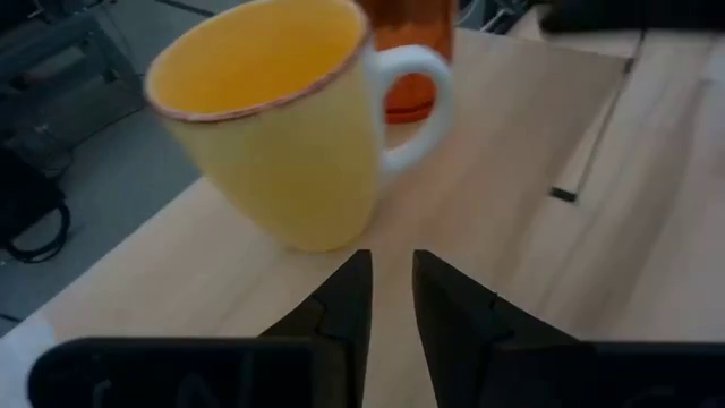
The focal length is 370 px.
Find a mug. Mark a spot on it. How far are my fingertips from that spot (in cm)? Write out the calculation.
Where the fingertips would meet: pixel (398, 272), depth: about 11.0 cm
Mug: pixel (272, 125), depth: about 11.3 cm
Forward = object depth - fingertip depth = 11.3 - 11.0 = 0.3 cm
Right of the fingertips: about -3.9 cm
Down from the fingertips: about -4.4 cm
Distance = sqrt(forward^2 + right^2 + down^2) = sqrt(0.3^2 + (-3.9)^2 + (-4.4)^2) = 5.9 cm
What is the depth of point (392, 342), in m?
0.160
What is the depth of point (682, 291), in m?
0.290
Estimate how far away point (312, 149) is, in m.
0.126
